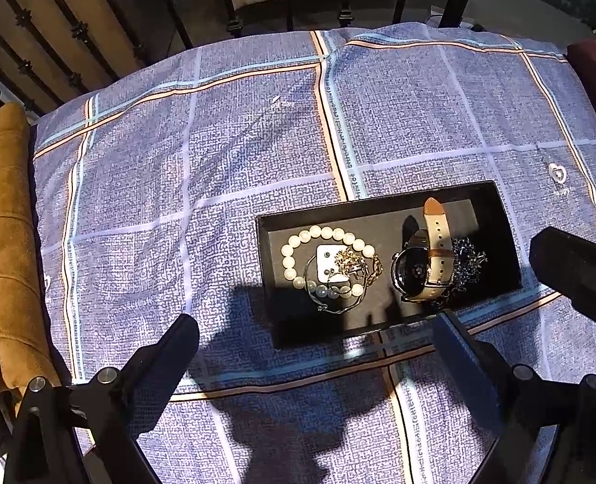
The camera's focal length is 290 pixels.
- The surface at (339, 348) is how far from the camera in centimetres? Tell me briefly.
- Around 22.3 cm.
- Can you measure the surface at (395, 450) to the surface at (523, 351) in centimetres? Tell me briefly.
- I get 14.8 cm.
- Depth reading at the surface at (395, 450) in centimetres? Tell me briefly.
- It's about 19.1 cm away.
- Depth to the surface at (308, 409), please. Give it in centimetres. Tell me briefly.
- Roughly 20.9 cm from the viewpoint.
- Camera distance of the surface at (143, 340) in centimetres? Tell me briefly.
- Depth: 23.0 cm.
